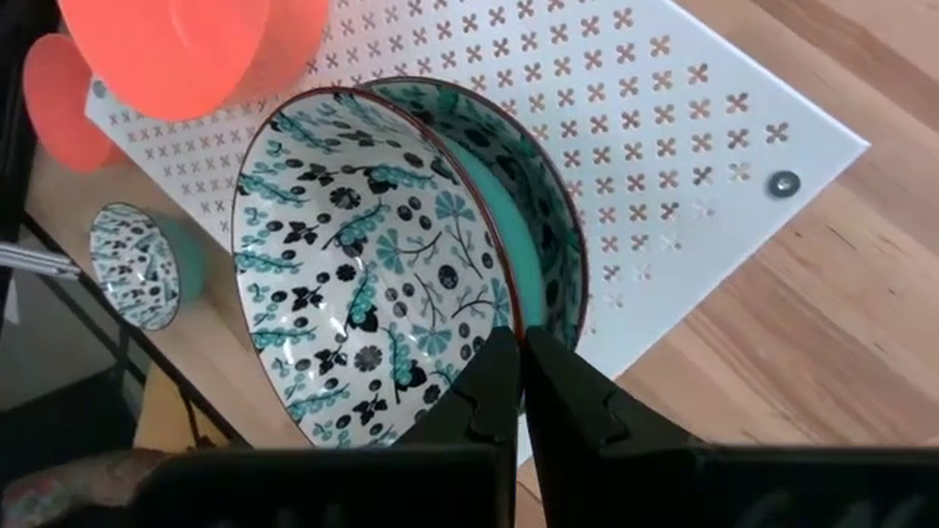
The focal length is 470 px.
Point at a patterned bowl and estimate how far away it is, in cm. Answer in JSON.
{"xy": [376, 285], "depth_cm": 18.4}
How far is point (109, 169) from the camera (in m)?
0.507
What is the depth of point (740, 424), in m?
0.316
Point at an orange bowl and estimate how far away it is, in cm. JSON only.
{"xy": [187, 57], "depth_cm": 22.0}
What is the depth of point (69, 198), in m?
0.549
